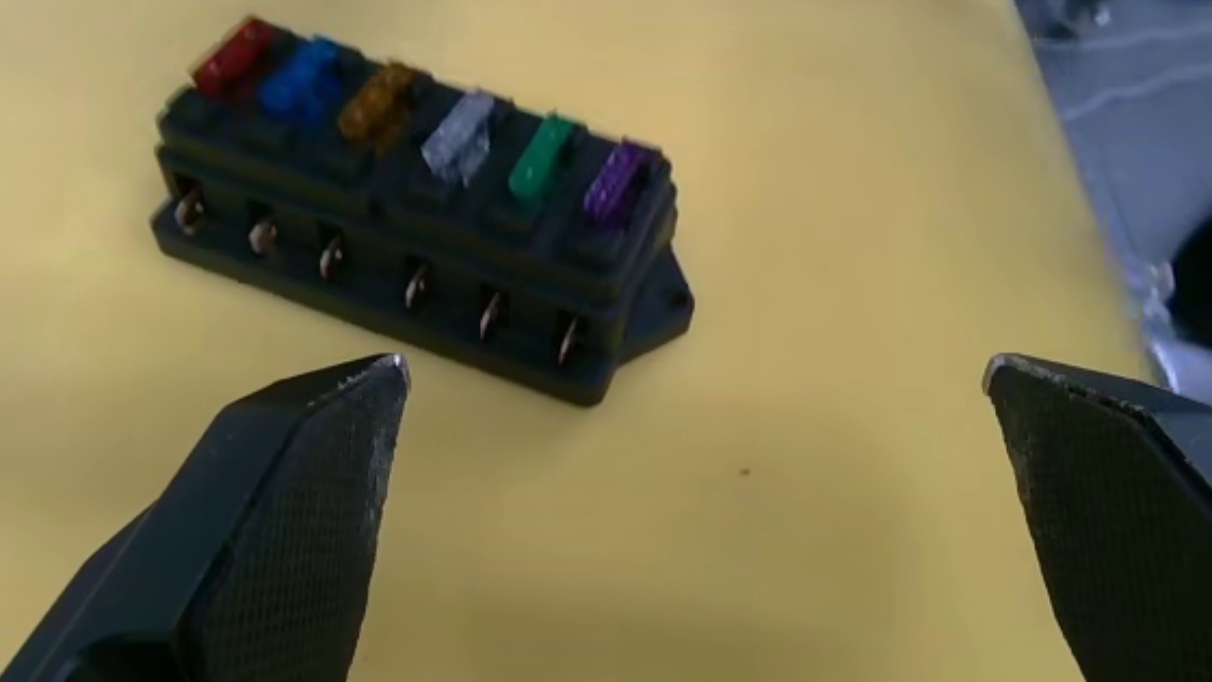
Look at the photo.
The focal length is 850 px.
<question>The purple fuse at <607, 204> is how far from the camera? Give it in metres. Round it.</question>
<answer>0.15 metres</answer>
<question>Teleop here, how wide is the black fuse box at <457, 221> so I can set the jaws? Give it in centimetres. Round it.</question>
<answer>5 centimetres</answer>
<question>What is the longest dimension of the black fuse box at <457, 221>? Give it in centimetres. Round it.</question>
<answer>11 centimetres</answer>
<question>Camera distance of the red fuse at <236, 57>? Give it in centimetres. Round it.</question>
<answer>16 centimetres</answer>
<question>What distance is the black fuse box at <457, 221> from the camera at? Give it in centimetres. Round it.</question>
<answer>15 centimetres</answer>
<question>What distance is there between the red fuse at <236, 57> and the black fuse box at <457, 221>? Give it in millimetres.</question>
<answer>56 millimetres</answer>
